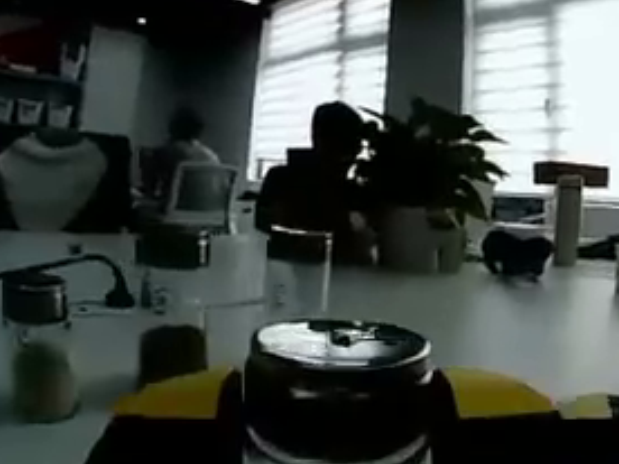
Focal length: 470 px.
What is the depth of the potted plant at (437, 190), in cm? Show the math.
Real size ≈ 29.3 cm
Opposite edges: (358, 171), (482, 202)
Size in pixels = sqrt((482 - 358)^2 + (202 - 171)^2) = 128 px
Depth = focal length * real size / size in pixels = 470 * 29.3 / 128 = 107.6 cm
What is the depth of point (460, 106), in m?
2.756
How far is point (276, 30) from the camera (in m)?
4.343
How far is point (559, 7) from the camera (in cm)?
236.4
